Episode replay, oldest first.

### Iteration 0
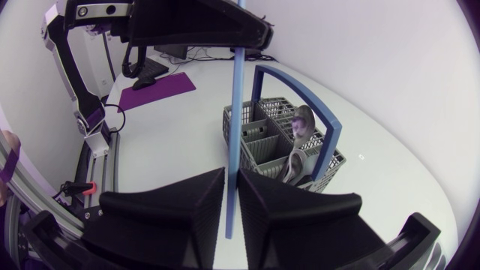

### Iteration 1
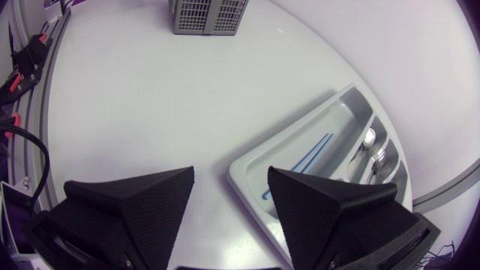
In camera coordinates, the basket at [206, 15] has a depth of 285 mm.
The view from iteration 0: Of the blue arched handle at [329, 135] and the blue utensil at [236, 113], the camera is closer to the blue utensil.
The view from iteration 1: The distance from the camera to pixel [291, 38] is 462 mm.
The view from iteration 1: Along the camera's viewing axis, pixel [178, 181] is 88 mm out.
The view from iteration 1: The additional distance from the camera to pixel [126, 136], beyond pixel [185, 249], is 43 mm.
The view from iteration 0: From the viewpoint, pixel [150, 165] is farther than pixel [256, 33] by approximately 319 mm.
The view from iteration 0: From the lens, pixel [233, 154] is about 97 mm away.
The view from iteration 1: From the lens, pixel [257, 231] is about 166 mm away.
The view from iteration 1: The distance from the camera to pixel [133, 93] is 212 mm.
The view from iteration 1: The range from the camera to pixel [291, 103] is 290 mm.
